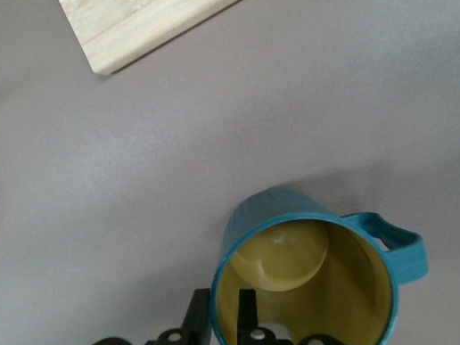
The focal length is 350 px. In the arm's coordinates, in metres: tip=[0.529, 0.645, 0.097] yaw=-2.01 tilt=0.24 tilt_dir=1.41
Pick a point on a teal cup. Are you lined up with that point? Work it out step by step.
Teal cup: at (316, 261)
Spot straight below the gripper: (223, 307)
Gap right in the picture ≈ 0.042 m
Gap up in the picture ≈ -0.004 m
Picture right, in the arm's axes = (cos(yaw), sin(yaw)) = (cos(-2.01), sin(-2.01)) = (-0.425, -0.905)
Picture up, in the arm's axes = (-sin(yaw), cos(yaw)) = (0.905, -0.425)
Move = gap right × picture right + gap up × picture up = 0.042 × (-0.425, -0.905) + (-0.004) × (0.905, -0.425) = (-0.021, -0.036) m
Goal = tip + move = (0.529, 0.645) + (-0.021, -0.036) = (0.508, 0.609) m
Length of the move = √((-0.021)² + (-0.036)²) = 0.042 m
Lined up (within 0.02 m)? 0.042 ≥ 0.02, so no
